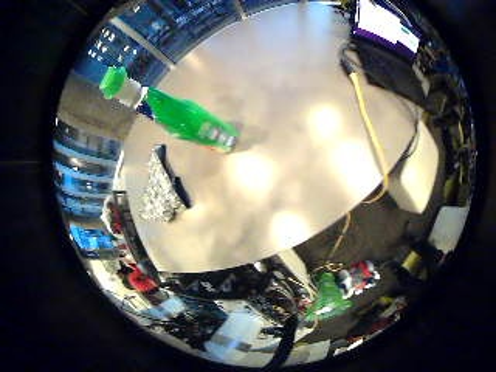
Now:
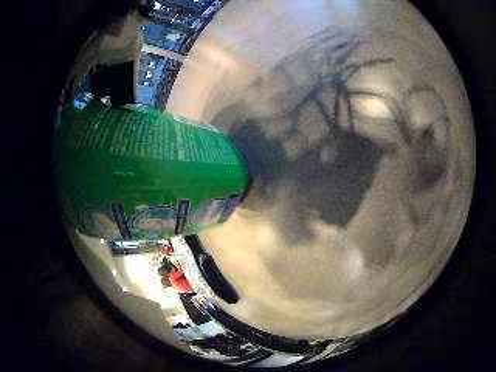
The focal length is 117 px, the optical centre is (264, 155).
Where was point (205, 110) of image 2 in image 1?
hidden
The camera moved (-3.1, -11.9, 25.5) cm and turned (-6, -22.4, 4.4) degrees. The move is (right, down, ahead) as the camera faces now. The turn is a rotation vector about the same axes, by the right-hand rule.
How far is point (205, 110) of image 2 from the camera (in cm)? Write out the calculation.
In image 1: hidden, so can't triangulate
Depth ≈ 14.3 cm
